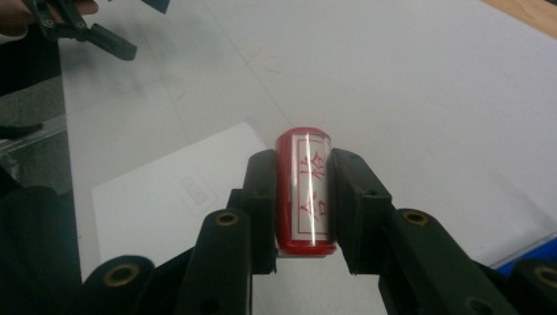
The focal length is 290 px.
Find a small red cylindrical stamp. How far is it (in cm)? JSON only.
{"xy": [304, 215], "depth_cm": 9.0}
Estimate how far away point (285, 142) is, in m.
0.104
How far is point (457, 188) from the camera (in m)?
0.219
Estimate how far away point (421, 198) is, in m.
0.217
